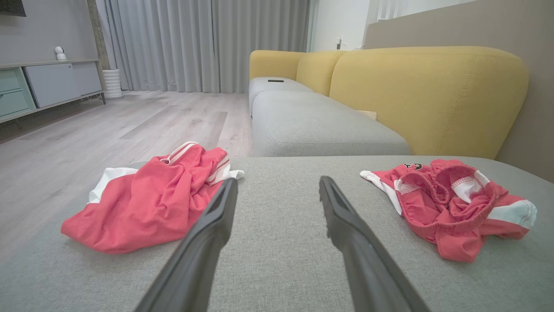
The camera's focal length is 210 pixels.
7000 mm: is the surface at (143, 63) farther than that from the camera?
no

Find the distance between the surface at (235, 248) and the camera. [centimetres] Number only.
25.5

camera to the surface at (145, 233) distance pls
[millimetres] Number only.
240

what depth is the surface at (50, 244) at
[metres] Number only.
0.258

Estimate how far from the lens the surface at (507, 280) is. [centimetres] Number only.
23.2

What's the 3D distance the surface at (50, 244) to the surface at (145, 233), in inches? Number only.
5.8

